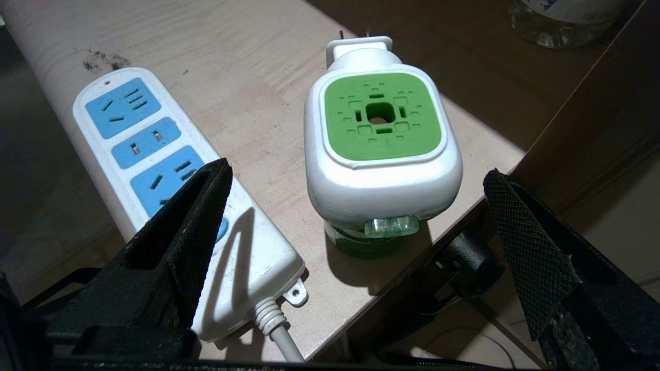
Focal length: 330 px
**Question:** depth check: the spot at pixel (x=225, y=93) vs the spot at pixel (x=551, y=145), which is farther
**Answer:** spot at pixel (x=225, y=93)

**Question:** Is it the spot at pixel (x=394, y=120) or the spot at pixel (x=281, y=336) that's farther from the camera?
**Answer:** spot at pixel (x=281, y=336)

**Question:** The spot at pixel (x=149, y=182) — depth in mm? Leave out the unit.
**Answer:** 168

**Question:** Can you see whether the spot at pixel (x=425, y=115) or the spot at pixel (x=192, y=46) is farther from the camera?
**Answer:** spot at pixel (x=192, y=46)

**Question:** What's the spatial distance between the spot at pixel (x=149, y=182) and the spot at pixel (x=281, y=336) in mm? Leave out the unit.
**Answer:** 100

